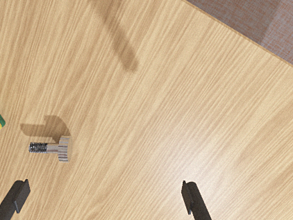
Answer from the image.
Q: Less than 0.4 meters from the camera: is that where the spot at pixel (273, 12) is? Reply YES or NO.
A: NO
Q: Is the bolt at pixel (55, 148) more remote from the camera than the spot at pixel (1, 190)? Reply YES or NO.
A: NO
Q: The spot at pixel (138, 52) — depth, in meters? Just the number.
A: 0.173
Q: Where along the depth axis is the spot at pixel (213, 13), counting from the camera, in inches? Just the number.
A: 30.4
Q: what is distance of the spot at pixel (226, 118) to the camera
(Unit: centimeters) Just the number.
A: 20.7
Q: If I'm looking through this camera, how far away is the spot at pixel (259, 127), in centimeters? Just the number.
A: 21.5
